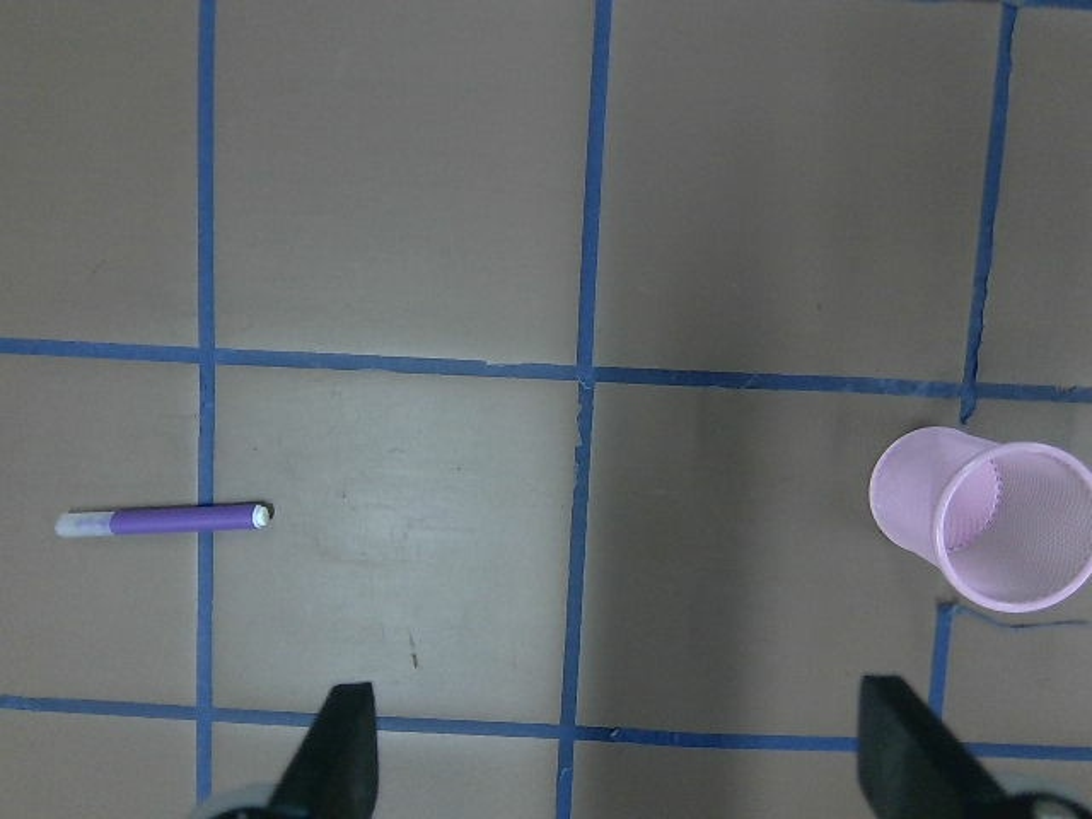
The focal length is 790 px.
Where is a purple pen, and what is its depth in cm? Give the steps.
Pixel: (232, 516)
Edge pixels: (56, 525), (270, 515)
Apparent size = sqrt((270 - 56)^2 + (525 - 515)^2) = 214 px
Actual size ≈ 13.8 cm
Depth = focal length * actual size / apparent size = 790 * 13.8 / 214 = 50.9 cm
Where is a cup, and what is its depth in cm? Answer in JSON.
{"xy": [995, 512], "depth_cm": 49.9}
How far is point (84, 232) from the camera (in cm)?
49.2
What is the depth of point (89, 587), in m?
0.517
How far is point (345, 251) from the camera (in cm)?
49.2
